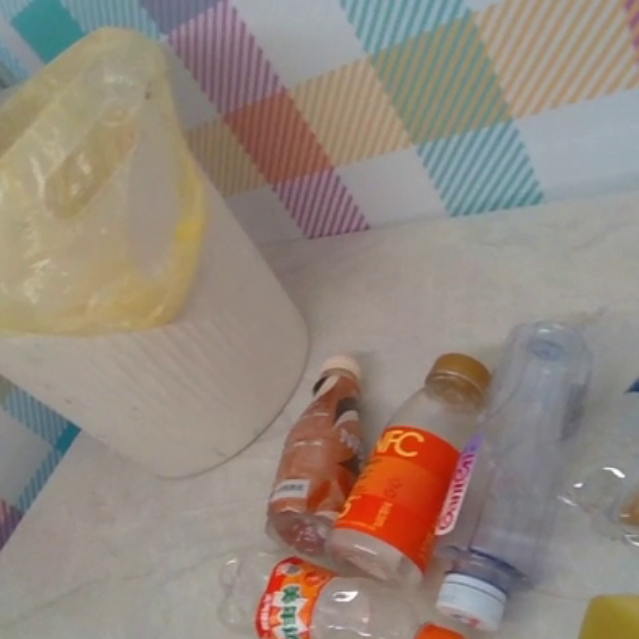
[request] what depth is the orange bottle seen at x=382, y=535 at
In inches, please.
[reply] Approximately 13.8 in
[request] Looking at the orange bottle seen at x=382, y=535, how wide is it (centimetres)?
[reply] Approximately 4.6 cm
